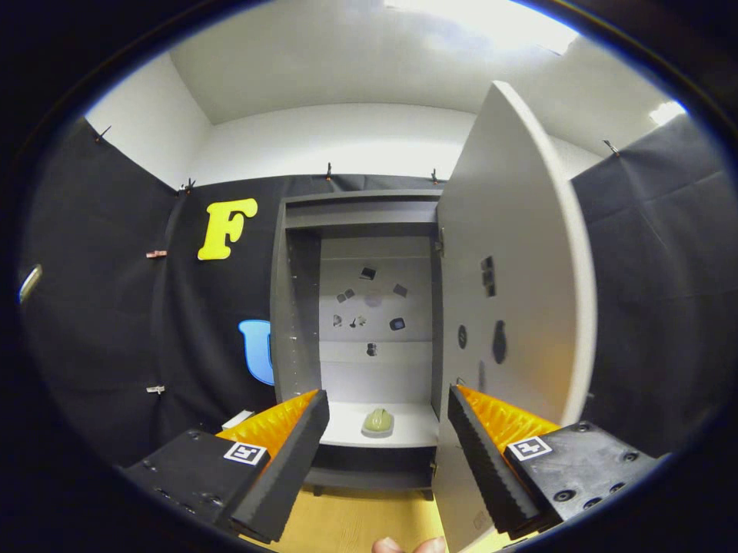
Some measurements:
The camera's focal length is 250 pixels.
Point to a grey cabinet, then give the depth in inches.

(360, 331), 30 inches

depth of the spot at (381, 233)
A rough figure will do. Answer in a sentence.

I'd say 30 inches.

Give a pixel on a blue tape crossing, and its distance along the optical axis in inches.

No blue tape crossing in view, so I can't say.

